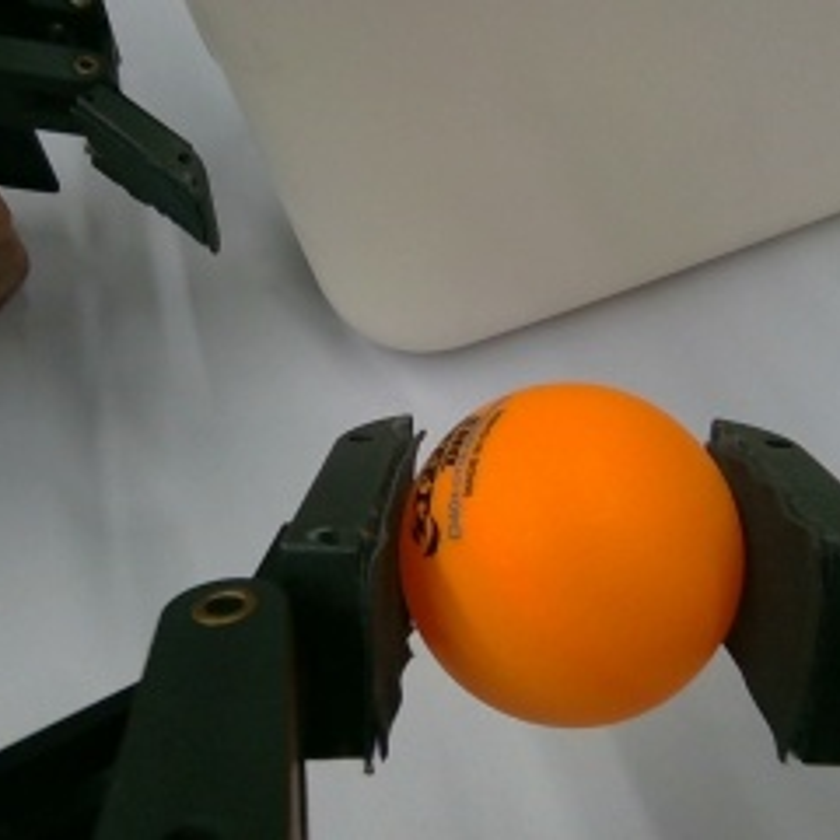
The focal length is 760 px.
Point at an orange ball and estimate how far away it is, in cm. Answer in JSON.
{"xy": [572, 544], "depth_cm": 6.4}
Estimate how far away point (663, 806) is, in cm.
16.2
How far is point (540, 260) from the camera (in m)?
0.202
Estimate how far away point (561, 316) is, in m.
0.235
